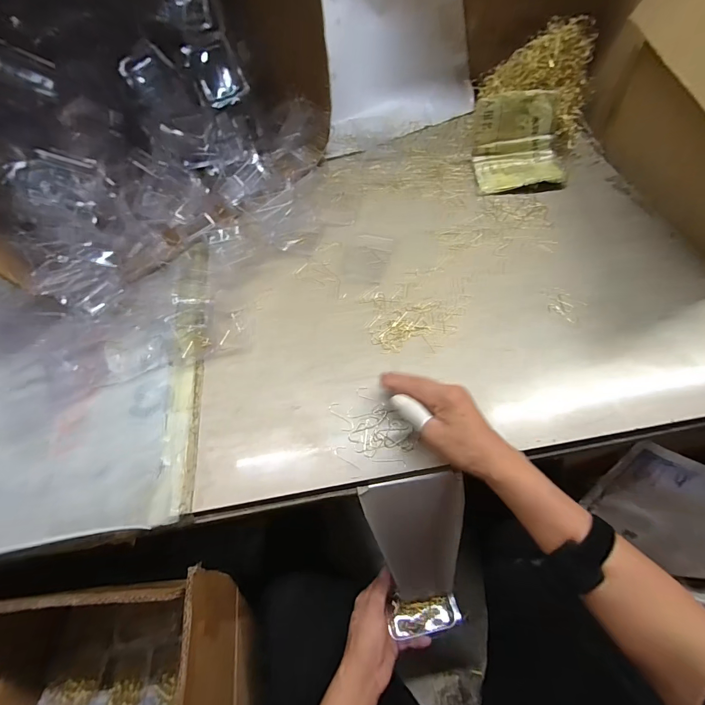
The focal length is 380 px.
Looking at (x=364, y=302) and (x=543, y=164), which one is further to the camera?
(x=543, y=164)

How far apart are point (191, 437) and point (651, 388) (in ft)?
1.845

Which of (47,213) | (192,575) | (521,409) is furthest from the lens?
(47,213)

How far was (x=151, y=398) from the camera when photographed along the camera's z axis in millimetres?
496

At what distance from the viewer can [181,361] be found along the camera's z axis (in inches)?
20.59

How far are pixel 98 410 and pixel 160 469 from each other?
0.128m

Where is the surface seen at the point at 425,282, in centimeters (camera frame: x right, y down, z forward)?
(11.0, -10.4, 56.4)

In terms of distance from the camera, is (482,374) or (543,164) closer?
(482,374)

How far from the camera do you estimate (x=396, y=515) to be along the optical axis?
46.6 centimetres

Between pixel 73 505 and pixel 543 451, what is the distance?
535mm

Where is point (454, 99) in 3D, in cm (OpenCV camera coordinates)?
(21.6, -53.8, 80.2)

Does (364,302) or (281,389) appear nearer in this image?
(281,389)

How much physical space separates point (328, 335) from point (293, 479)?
0.645 feet

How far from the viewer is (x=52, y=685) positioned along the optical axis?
543 millimetres

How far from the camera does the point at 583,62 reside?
2.104 feet

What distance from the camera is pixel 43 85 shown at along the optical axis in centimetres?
50.8

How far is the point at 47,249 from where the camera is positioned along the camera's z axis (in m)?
0.517

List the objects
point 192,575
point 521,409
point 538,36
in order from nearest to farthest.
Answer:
point 192,575 < point 521,409 < point 538,36

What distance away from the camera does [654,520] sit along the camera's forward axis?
762mm

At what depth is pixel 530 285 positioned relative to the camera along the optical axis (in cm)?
54.2

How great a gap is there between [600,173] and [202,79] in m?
0.723

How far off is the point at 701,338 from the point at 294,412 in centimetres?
53.1

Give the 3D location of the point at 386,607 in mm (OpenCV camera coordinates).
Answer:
(41, 311, 459)
